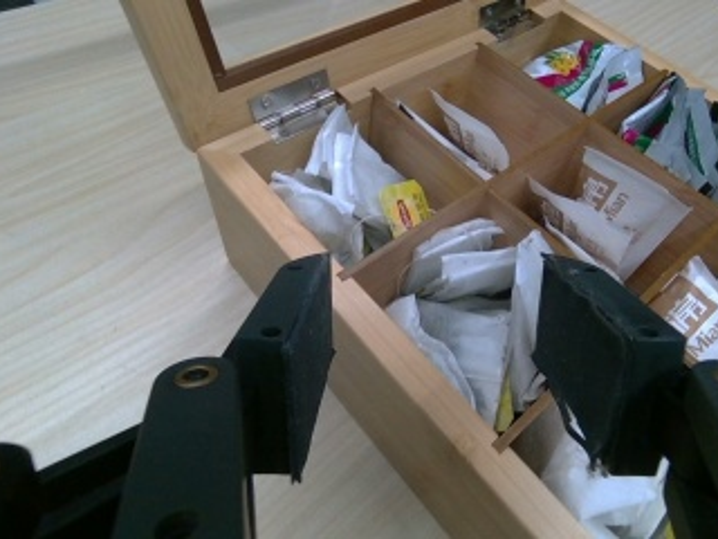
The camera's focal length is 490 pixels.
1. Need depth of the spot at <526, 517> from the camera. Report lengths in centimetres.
Approximately 12.2 cm.
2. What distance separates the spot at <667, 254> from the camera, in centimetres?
Approximately 20.1 cm.
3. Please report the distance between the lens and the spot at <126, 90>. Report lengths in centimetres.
Approximately 32.6 cm.
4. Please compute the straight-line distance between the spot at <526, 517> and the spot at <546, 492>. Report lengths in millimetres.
Approximately 9 mm.
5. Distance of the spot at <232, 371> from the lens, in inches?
Approximately 2.8 in.
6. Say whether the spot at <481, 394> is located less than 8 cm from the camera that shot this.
No.
